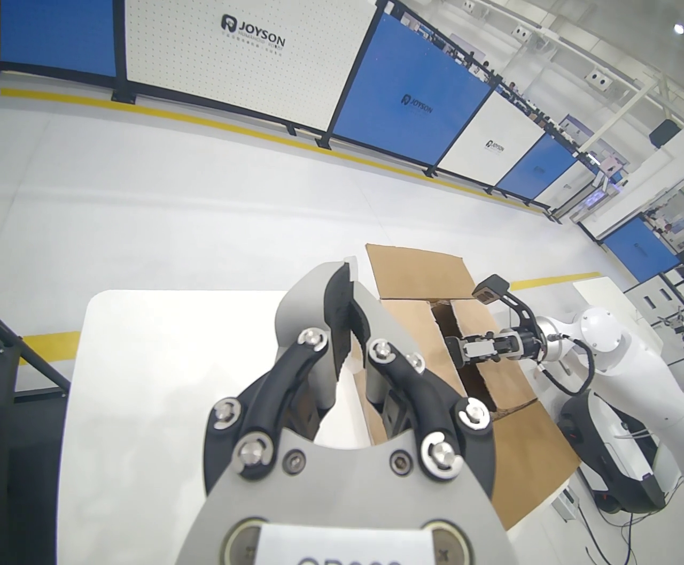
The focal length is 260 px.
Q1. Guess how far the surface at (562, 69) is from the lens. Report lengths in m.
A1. 3.892

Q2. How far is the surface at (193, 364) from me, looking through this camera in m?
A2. 0.411

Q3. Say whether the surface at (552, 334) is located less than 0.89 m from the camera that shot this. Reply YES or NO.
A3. YES

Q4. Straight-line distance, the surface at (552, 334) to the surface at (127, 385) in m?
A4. 0.665

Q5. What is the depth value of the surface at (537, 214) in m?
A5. 3.959

